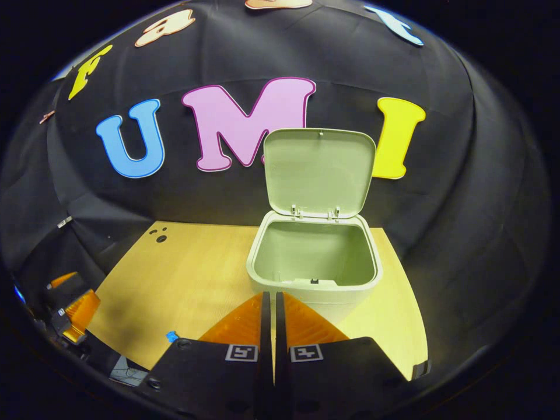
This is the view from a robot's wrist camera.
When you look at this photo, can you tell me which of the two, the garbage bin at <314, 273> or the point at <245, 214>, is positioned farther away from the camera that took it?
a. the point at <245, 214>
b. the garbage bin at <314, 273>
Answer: a.
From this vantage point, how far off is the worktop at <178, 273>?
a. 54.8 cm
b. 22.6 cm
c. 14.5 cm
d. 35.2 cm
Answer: a.
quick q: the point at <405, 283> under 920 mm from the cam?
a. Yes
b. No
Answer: a.
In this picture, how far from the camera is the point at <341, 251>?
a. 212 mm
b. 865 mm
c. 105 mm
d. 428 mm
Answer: d.
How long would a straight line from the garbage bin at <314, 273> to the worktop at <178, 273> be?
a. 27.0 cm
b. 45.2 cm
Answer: b.
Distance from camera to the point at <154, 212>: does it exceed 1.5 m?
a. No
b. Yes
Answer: a.
